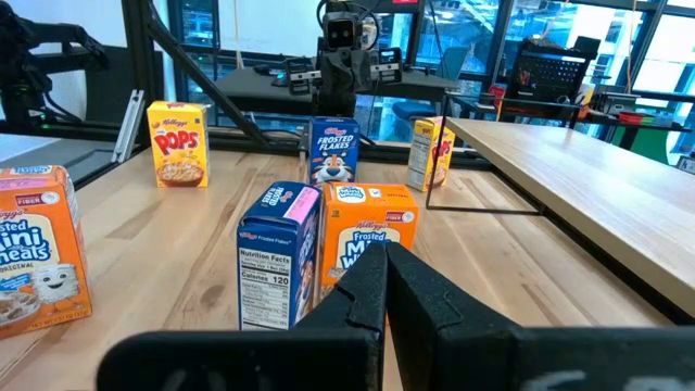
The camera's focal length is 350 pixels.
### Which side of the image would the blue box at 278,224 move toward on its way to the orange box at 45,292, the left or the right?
left

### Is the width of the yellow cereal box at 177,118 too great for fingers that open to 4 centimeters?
yes

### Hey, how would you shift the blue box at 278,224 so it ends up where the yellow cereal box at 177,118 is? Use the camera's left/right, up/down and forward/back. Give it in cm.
20.4 centimeters left, 13.0 centimeters up, 27.2 centimeters forward

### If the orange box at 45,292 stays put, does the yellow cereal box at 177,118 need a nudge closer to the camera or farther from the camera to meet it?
closer

